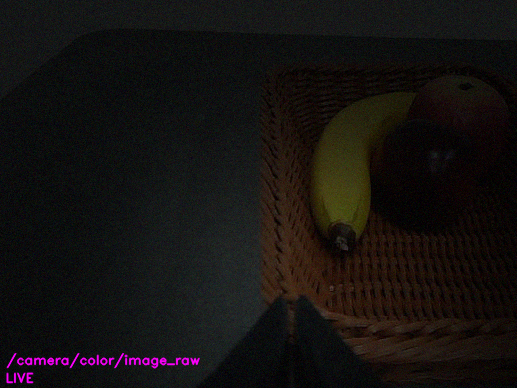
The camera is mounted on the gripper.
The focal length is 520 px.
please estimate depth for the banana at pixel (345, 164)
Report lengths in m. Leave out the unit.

0.316

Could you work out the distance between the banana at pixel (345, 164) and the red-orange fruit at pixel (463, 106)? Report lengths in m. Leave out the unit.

0.092

